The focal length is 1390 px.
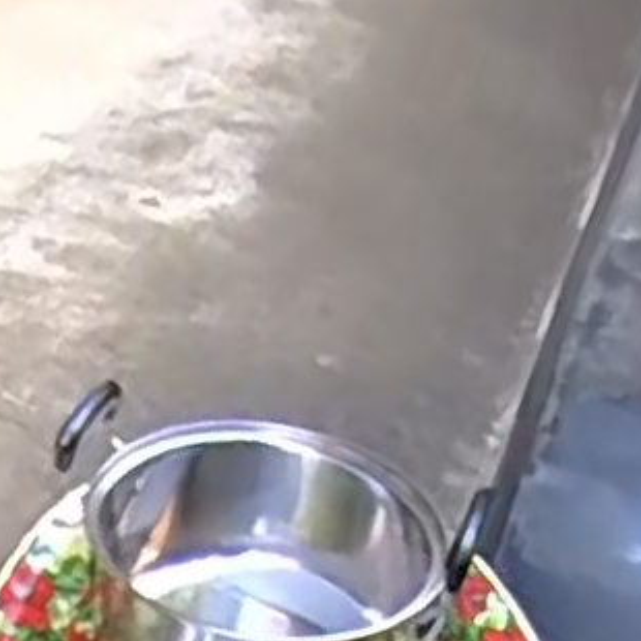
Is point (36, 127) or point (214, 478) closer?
point (214, 478)

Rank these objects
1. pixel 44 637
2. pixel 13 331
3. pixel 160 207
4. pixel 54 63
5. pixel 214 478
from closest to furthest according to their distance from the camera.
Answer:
pixel 44 637 → pixel 214 478 → pixel 13 331 → pixel 160 207 → pixel 54 63

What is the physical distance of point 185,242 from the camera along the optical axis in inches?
46.88

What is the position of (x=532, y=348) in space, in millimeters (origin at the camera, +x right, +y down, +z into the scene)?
(168, 22, 1130)

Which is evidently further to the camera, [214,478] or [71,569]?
[214,478]

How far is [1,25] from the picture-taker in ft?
5.00

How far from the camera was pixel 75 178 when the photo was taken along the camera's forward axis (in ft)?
4.12

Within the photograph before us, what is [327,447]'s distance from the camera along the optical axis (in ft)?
2.72

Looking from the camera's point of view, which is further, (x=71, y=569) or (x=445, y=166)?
(x=445, y=166)

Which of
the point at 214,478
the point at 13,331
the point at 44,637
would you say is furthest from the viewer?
the point at 13,331

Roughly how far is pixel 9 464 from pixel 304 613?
232 mm

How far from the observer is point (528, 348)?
1129 millimetres

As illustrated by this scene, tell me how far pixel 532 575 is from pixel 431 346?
0.20 metres

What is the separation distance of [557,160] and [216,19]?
0.44 meters

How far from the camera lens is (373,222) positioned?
4.124 feet

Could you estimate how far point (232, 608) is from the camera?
2.778ft

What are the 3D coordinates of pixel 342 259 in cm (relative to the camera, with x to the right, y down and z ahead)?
(1.8, -5.1, 117.9)

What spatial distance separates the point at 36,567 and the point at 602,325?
0.78m

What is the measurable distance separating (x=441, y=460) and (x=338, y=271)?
0.22 meters

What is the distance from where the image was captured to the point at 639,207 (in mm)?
1615

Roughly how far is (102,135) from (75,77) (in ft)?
0.44

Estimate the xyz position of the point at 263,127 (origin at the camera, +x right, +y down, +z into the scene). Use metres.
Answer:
(-0.055, -0.187, 1.351)

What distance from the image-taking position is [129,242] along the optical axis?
118.3 centimetres
